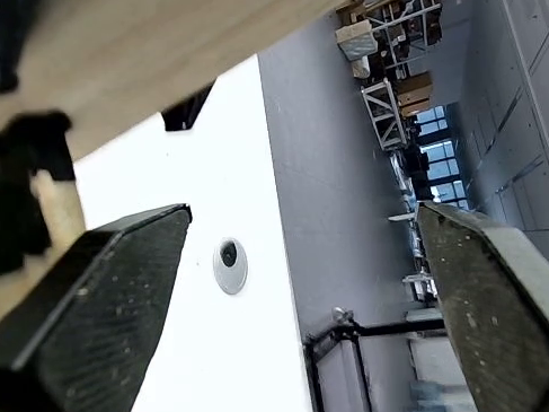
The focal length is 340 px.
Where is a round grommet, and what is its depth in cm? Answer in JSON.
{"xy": [230, 257], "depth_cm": 32.7}
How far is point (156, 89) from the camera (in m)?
0.097
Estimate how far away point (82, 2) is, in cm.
6.6
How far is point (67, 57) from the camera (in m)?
0.074
